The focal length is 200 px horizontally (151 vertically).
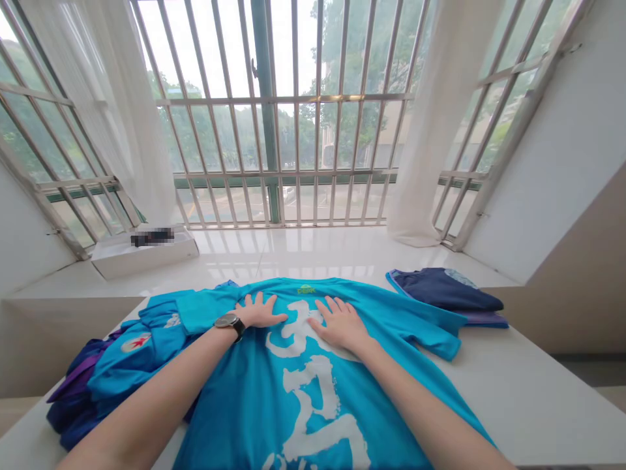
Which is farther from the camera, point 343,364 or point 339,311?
point 339,311

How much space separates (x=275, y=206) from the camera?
1.260 m

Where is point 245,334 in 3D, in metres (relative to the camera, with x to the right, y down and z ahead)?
(-0.143, 0.278, 0.416)

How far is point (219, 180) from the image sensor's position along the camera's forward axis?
1.086 meters

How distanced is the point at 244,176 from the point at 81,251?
3.045 feet

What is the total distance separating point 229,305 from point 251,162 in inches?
37.91

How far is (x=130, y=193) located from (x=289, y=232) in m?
0.956

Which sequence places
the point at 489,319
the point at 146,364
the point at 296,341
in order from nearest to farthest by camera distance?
the point at 146,364
the point at 296,341
the point at 489,319

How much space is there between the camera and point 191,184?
3.484ft

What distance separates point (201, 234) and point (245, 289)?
941mm

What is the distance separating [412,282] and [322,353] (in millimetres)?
342

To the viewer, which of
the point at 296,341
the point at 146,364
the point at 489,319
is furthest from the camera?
the point at 489,319

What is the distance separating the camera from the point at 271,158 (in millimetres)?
1077

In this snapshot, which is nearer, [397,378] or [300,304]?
[397,378]

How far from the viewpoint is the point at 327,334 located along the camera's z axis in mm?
422

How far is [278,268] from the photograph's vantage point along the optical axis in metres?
1.519

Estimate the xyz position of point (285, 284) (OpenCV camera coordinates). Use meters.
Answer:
(-0.088, 0.200, 0.613)

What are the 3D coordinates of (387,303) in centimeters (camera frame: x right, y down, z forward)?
(18.5, 22.9, 53.3)

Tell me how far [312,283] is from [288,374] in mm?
285

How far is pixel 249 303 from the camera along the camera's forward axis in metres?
0.505

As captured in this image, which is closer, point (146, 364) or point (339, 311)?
point (146, 364)

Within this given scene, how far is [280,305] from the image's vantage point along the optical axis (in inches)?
20.59

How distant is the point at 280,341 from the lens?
419mm
